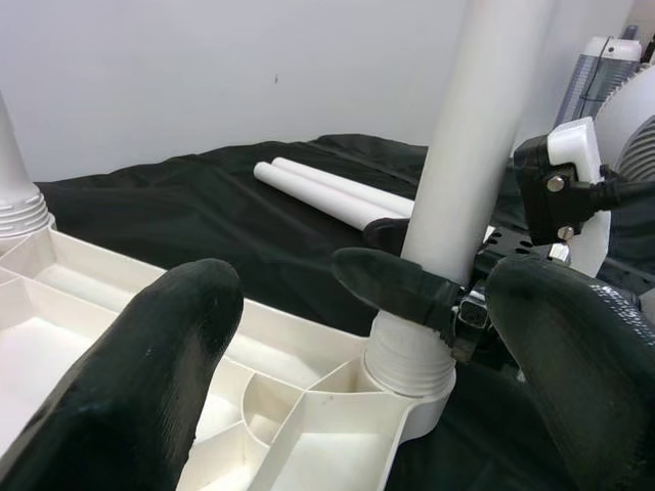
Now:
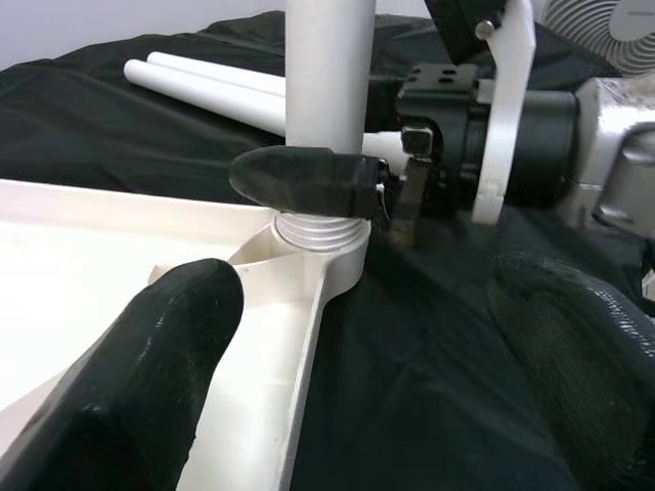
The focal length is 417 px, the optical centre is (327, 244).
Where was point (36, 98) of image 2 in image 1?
[182, 185]
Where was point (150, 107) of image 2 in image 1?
[270, 203]
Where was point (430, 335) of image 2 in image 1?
[511, 448]
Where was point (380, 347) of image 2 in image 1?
[463, 451]
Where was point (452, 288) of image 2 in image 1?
[533, 408]
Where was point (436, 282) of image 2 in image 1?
[517, 399]
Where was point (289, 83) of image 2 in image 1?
[416, 216]
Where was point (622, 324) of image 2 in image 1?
on the gripper
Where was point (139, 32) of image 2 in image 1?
[264, 139]
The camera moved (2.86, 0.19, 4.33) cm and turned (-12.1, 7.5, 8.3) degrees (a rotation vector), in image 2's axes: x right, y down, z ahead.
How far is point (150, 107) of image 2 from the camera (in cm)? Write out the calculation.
Same point in image 1: (270, 203)
Lens distortion: small
Without the rotation = (270, 203) rotated by (12.1, -7.5, -8.3) degrees = (197, 122)
Shift in x = 197 - 150 = 47 px
Pixels from centre = 197 - 327 = -130 px
Depth = (focal length * move right - pixels from centre * move ahead) / shift = (417 * 2.86 - (-130) * 4.33) / 47 = (1192.62 - (-562.9)) / 47 = 1755.52 / 47 = 37.4 cm
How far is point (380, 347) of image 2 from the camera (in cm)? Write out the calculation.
Same point in image 1: (463, 451)
Lens distortion: small
Without the rotation = (463, 451) rotated by (12.1, -7.5, -8.3) degrees = (417, 330)
Shift in x = 417 - 380 = 37 px
Pixels from centre = 417 - 327 = 90 px
Depth = (focal length * move right - pixels from centre * move ahead) / shift = (417 * 2.86 - 90 * 4.33) / 37 = (1192.62 - 389.7) / 37 = 802.92 / 37 = 21.7 cm
